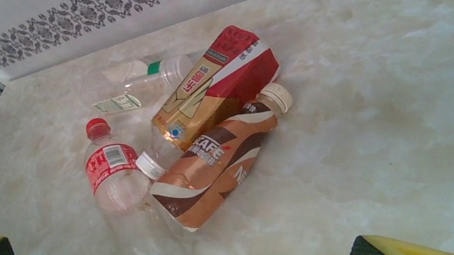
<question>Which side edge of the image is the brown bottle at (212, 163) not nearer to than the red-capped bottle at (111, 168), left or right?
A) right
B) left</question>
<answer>B) left</answer>
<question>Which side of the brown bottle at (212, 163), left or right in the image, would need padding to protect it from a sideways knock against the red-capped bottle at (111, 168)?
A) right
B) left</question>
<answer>B) left</answer>
